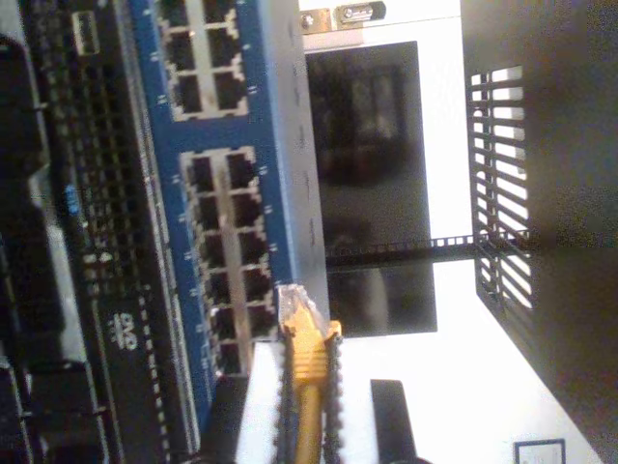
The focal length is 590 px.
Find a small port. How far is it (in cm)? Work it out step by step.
Location: (247, 212)
Edge pixels: (245, 195), (249, 225)
Apparent size = √((249 − 245)² + (225 − 195)²) = 30 px
Physical size ≈ 1.1 cm
Distance = focal length × physical size / apparent size = 590 × 1.1 / 30 = 21.6 cm
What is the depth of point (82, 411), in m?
0.214
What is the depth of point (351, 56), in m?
2.721
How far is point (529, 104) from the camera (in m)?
0.402
